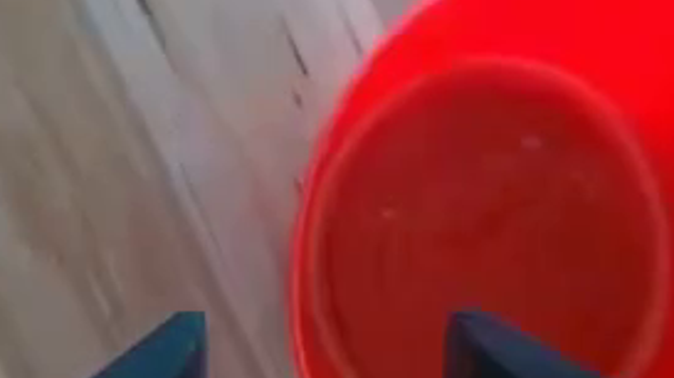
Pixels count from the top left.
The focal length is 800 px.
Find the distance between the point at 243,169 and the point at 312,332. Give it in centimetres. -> About 3.7 cm.
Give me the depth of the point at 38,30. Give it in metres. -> 0.154 m.
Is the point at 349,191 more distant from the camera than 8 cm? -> yep
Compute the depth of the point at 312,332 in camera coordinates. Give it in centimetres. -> 16.6 cm.
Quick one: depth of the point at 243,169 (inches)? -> Close to 6.6 in.
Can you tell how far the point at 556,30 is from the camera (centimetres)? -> I'd estimate 17.2 cm.
